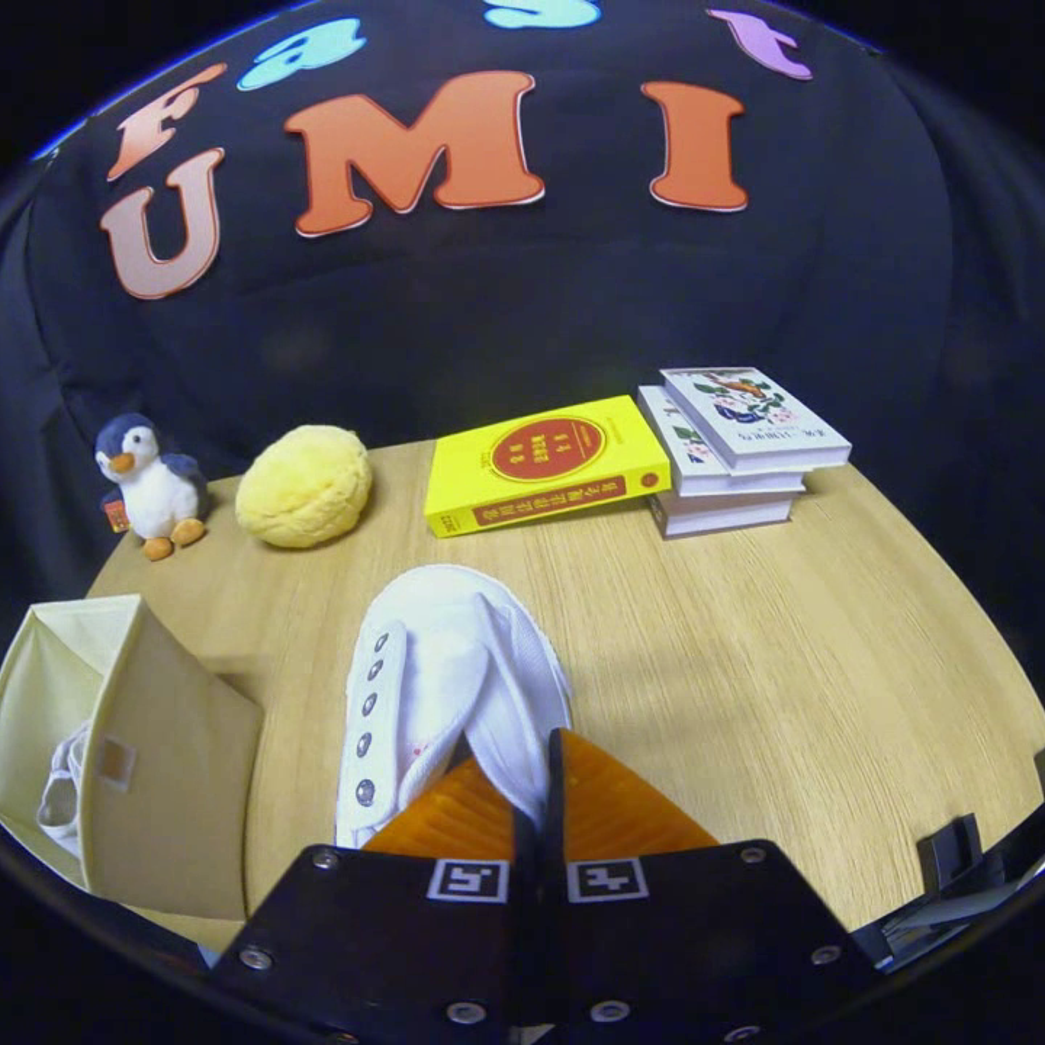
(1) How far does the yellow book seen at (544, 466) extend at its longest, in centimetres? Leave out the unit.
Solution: 25.2
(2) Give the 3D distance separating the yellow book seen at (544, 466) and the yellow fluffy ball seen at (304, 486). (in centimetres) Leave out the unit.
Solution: 25.6
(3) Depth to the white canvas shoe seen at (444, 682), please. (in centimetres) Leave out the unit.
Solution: 13.3
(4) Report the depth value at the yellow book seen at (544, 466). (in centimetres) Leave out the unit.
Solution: 48.5
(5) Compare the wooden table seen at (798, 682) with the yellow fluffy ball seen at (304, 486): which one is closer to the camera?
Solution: wooden table
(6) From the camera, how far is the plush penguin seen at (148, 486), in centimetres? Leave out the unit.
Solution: 48.8
